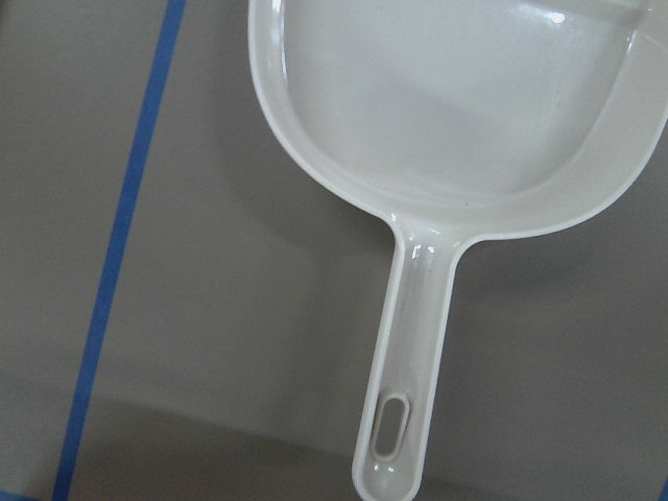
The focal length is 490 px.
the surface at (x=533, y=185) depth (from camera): 30 cm
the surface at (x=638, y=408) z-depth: 32 cm
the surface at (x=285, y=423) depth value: 32 cm
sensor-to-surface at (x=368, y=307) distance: 31 cm
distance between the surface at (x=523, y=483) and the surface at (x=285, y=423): 17 cm
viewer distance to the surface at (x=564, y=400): 32 cm
